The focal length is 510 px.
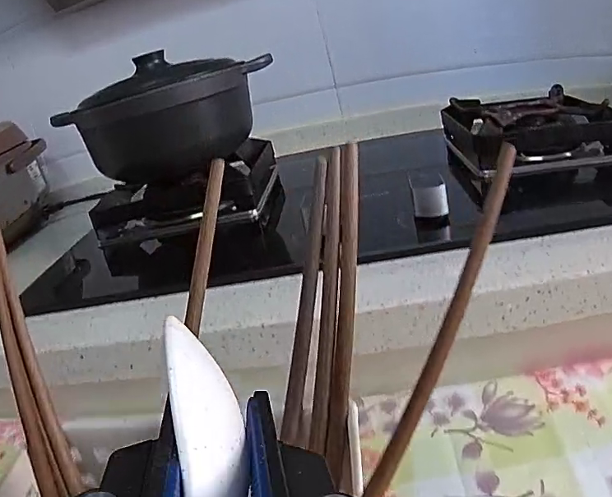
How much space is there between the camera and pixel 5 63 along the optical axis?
0.859 meters

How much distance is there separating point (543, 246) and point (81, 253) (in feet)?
1.723

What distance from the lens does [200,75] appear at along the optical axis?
1.766 feet

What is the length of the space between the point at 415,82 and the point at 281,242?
0.517 metres

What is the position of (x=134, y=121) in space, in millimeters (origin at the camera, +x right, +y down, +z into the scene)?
(-187, -145, 533)

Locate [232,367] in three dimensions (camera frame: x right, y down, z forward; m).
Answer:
(-0.055, 0.092, 0.380)

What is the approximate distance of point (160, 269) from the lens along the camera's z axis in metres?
0.495

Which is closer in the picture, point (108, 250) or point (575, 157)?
point (575, 157)

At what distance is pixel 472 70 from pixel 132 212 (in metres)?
0.637

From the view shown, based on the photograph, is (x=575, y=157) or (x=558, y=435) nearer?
(x=558, y=435)

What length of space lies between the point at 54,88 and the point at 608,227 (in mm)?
949

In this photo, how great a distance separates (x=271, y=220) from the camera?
55.9 centimetres

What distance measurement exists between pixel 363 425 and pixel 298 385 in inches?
8.47

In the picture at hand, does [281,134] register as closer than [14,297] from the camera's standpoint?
No

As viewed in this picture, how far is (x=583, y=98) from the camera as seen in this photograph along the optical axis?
815 millimetres

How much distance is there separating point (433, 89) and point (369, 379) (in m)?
0.633

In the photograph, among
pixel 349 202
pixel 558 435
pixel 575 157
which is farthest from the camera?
pixel 575 157

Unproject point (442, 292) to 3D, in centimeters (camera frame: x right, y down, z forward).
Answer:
(9.8, 3.0, 35.3)

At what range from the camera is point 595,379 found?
1.180 ft

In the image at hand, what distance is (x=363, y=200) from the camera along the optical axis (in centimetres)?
54.3

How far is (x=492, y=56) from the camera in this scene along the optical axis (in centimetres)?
82.9

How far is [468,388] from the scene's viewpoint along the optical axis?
15.32 inches

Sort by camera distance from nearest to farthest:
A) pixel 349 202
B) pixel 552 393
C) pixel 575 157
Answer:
pixel 349 202
pixel 552 393
pixel 575 157
